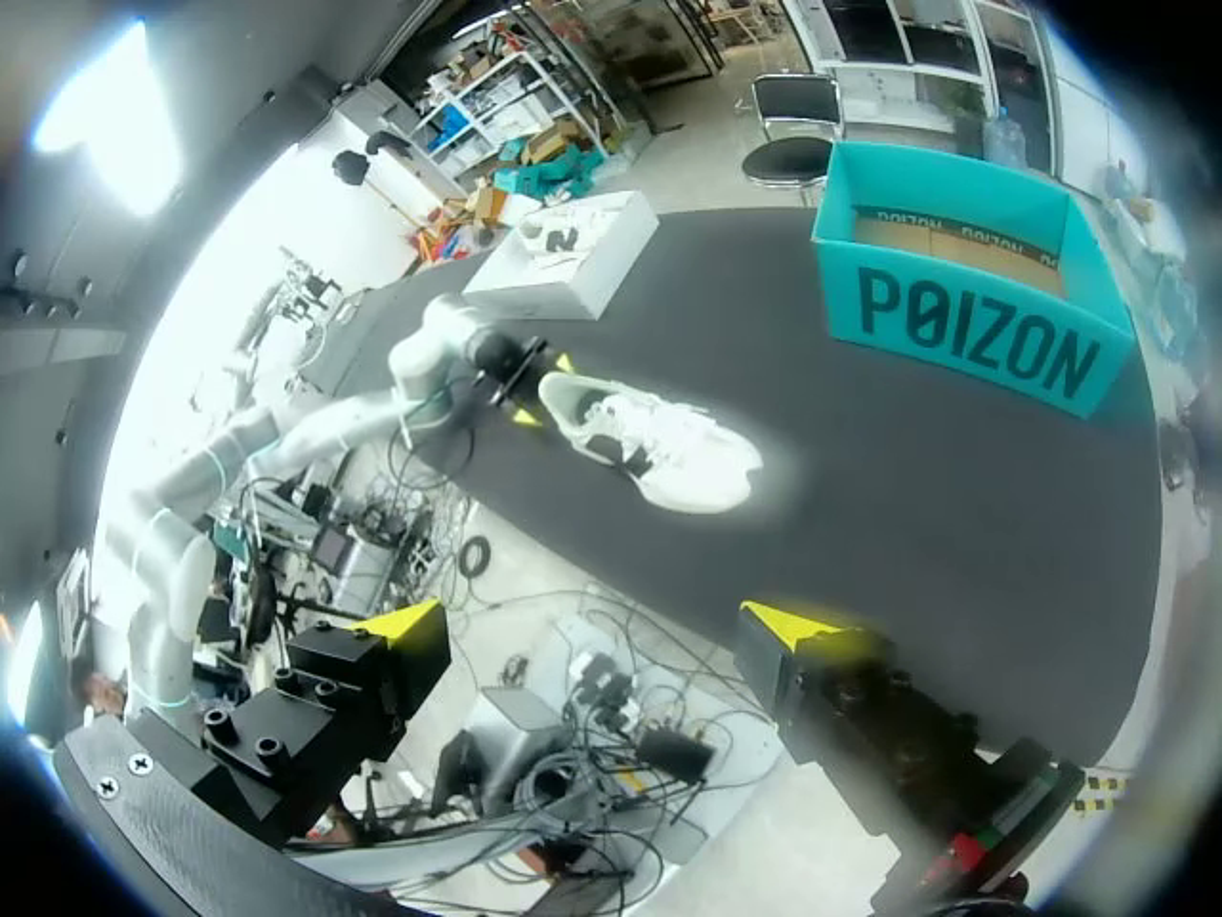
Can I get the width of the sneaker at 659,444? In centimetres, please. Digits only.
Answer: 9.4
